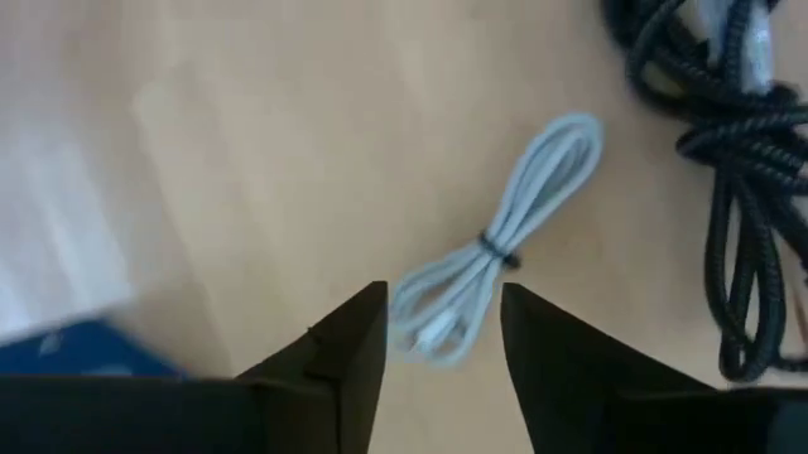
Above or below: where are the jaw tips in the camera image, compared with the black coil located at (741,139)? below
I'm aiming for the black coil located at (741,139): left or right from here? right
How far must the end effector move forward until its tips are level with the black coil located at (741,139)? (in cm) ~3.1 centimeters
